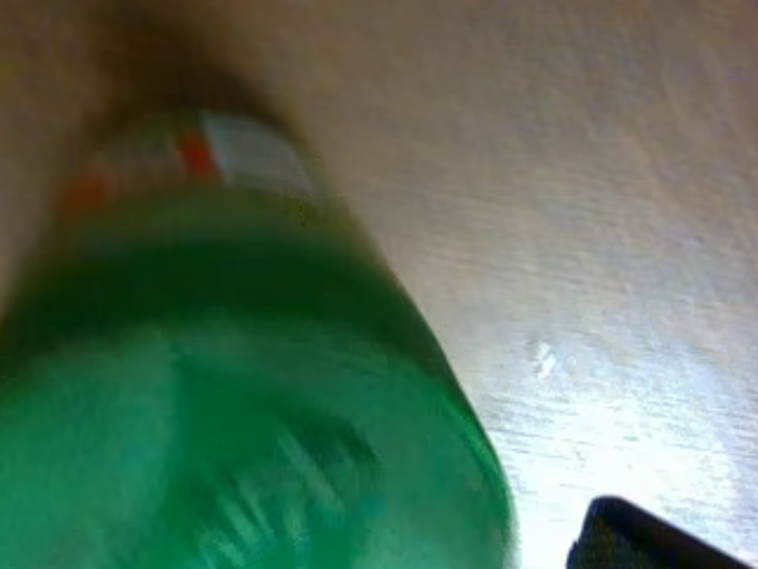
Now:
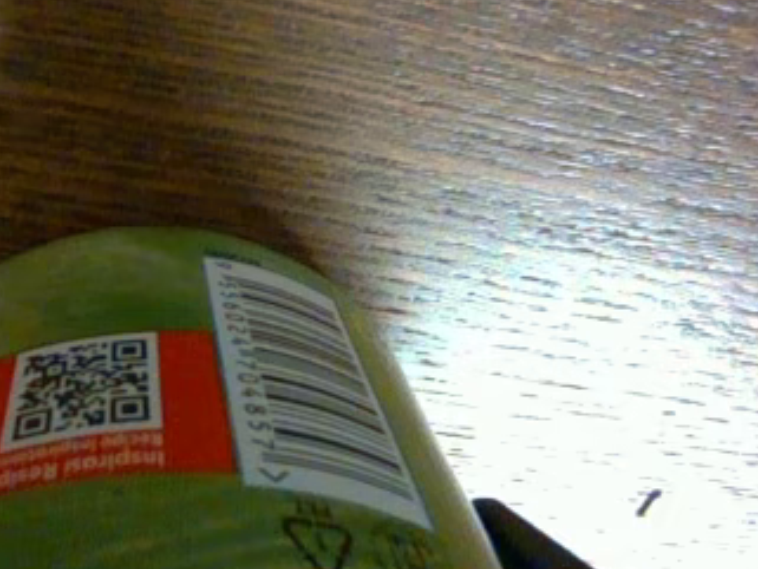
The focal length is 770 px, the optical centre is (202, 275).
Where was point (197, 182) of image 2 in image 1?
[213, 86]
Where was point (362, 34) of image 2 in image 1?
out of view
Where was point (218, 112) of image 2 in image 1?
[226, 40]
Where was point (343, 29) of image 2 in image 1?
out of view
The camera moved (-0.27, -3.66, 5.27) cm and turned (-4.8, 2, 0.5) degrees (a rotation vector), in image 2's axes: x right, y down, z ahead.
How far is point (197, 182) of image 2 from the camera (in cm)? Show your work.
Same point in image 1: (213, 86)
Lens distortion: small
With the camera's turn undone = (213, 86) rotated by (4.8, -2, -0.5) degrees = (184, 16)
Disparity in y = 16 - 182 = -166 px
Pixels from centre = 16 - 275 = -259 px
Depth = (focal length × move down - pixels from centre × move ahead) / disparity = (770 × (-3.66) - (-259) × 5.27) / (-166) = (-2818.2 - (-1364.93)) / (-166) = -1453.27 / (-166) = 8.8 cm
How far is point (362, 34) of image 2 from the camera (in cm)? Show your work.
Same point in image 1: out of view, so can't triangulate
Depth ≈ 7.9 cm
